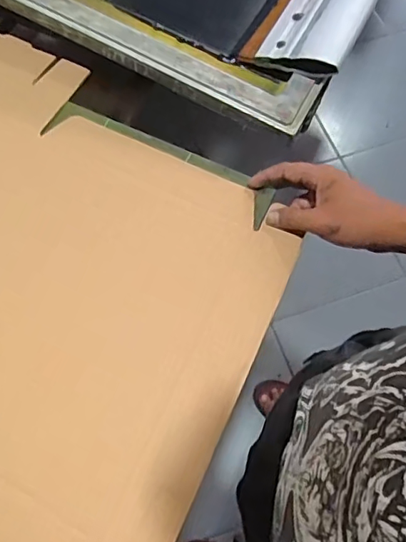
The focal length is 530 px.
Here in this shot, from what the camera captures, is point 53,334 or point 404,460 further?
point 53,334

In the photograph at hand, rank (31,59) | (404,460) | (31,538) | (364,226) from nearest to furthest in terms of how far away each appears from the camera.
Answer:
(404,460)
(31,538)
(364,226)
(31,59)

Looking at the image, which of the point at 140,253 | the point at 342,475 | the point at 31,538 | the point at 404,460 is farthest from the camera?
the point at 140,253

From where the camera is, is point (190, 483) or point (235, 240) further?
point (235, 240)

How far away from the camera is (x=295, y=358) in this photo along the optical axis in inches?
55.28

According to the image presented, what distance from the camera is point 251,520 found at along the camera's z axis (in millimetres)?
539

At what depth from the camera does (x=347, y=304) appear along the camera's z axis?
1.372 m

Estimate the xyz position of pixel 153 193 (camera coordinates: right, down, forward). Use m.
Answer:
(-0.051, -0.081, 0.543)

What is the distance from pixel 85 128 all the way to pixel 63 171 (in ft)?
0.172

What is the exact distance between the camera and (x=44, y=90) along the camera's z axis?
0.572 meters

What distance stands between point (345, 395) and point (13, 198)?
381mm

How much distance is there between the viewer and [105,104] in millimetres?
1345

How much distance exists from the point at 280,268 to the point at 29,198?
271 millimetres

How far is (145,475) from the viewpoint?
46.3 cm

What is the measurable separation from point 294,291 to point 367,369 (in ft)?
3.354

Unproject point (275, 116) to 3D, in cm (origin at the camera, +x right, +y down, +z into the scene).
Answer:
(7.7, -16.5, 55.2)

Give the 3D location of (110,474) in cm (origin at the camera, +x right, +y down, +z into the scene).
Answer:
(-7.7, 16.5, 46.1)

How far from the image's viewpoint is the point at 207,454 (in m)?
0.473

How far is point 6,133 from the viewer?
0.558 metres

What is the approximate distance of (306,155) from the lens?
5.500ft

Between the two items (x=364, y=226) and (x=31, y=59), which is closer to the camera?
(x=364, y=226)

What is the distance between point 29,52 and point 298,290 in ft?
3.124

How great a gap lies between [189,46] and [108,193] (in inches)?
7.81
